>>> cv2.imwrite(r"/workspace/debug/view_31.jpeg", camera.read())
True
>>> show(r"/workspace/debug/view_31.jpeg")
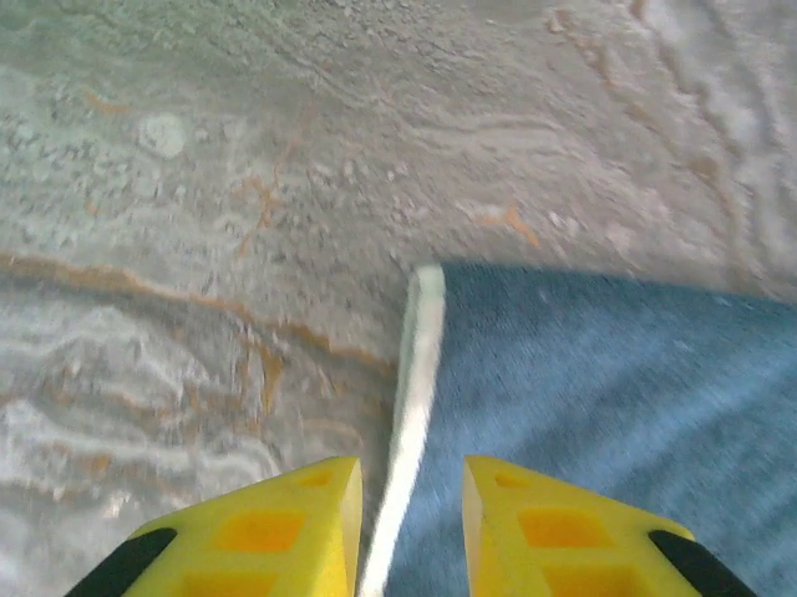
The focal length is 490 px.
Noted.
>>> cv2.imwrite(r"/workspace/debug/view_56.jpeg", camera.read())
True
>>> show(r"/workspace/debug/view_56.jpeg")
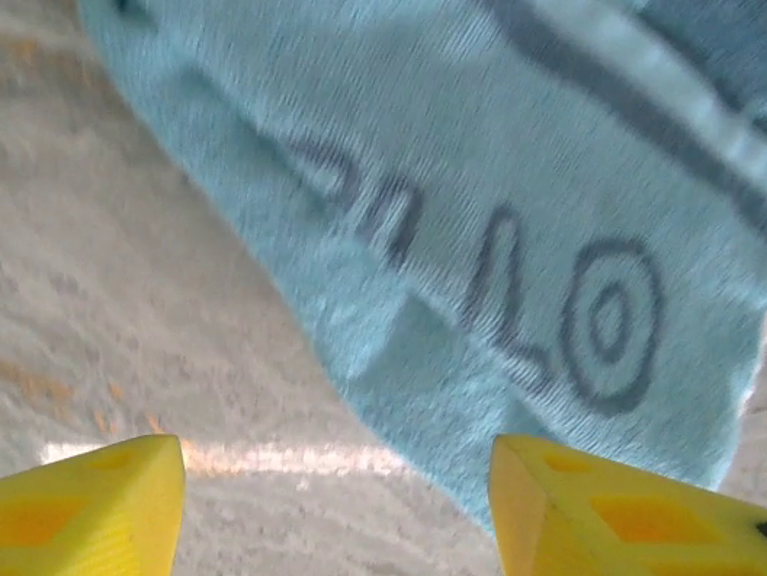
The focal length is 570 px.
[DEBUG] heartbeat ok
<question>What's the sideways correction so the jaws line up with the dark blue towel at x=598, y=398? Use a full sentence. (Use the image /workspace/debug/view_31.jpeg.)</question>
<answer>For the fingers to line up with the dark blue towel at x=598, y=398, the hand should shift 5.3 cm right.</answer>
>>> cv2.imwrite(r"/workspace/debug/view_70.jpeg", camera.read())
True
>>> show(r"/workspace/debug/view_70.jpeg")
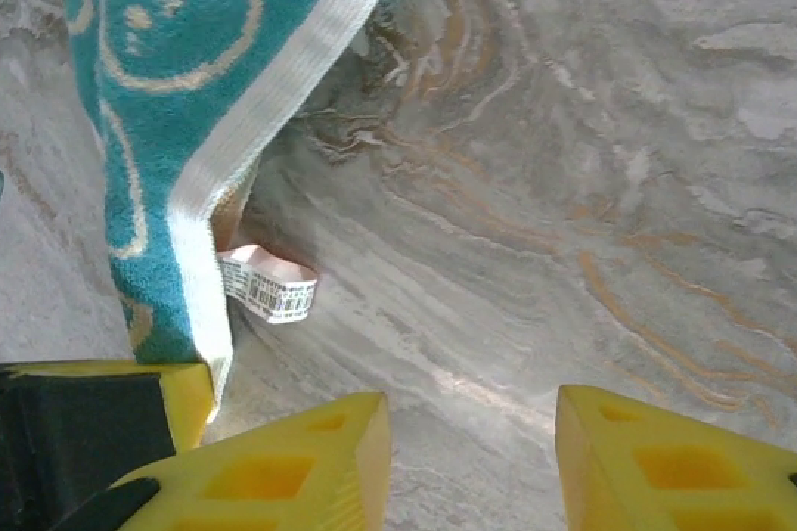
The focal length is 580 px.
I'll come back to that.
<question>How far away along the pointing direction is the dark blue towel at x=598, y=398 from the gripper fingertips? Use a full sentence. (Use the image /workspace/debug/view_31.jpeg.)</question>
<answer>Depth-wise, along the approach, the dark blue towel at x=598, y=398 lies in front of the fingers by 4.5 cm.</answer>
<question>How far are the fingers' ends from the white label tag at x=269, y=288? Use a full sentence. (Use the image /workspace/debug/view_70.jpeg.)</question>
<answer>The separation between the fingertips and the white label tag at x=269, y=288 measures 12.3 cm.</answer>
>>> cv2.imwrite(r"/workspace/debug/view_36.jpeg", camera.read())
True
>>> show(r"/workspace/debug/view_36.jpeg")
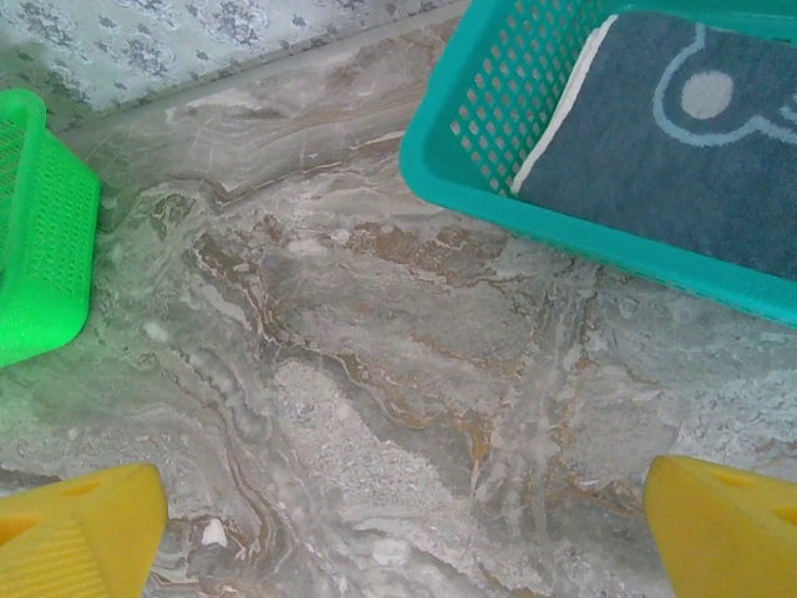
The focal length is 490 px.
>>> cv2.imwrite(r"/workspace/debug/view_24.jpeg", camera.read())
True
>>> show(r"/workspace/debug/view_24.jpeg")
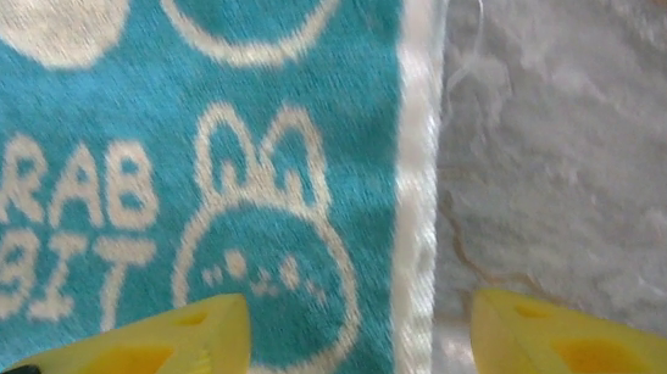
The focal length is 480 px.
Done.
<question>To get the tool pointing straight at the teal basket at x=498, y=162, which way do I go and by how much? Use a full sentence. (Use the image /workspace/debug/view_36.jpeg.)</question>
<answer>To point right at the teal basket at x=498, y=162, I need to shift 6.2 cm right and 2.0 cm up.</answer>
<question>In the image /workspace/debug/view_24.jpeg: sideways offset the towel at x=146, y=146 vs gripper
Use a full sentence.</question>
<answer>The left/right gap between the gripper fingers and the towel at x=146, y=146 measures 5.5 cm left.</answer>
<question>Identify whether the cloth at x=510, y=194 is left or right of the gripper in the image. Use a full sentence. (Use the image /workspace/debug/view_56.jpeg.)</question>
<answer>Relative to my fingers, the cloth at x=510, y=194 is on my right.</answer>
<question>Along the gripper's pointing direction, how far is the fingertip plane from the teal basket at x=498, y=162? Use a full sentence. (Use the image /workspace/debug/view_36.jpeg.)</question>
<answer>Ignoring sideways offset, the teal basket at x=498, y=162 is ahead of the fingertips along the gripper's axis by 24.3 cm.</answer>
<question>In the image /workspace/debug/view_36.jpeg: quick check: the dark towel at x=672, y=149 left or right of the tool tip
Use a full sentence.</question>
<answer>Measured against the claw, the dark towel at x=672, y=149 lies right.</answer>
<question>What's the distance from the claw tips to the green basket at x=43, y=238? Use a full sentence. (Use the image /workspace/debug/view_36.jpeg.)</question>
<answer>The green basket at x=43, y=238 lies roughly 44.8 cm from the fingertips.</answer>
